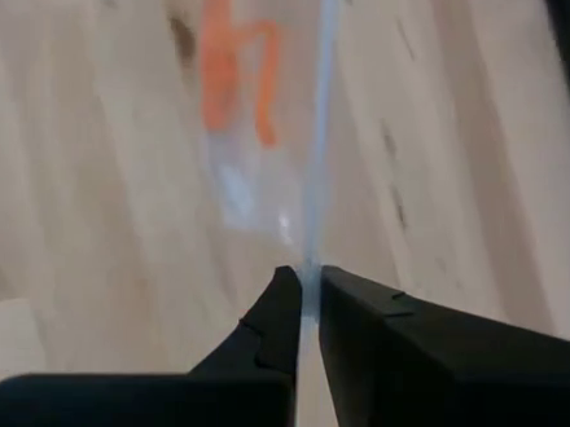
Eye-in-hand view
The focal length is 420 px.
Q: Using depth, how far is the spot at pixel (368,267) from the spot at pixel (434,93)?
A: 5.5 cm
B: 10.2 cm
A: B: 10.2 cm
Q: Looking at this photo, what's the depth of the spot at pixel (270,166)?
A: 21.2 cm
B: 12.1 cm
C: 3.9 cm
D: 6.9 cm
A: A: 21.2 cm
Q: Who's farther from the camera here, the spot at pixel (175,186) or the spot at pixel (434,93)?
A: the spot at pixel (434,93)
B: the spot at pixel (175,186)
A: A: the spot at pixel (434,93)
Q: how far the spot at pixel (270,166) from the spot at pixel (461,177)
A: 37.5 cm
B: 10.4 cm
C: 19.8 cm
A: B: 10.4 cm
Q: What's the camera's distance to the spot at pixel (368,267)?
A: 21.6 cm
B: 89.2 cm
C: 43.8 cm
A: A: 21.6 cm
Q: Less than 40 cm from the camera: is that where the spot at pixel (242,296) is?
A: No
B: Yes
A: B: Yes
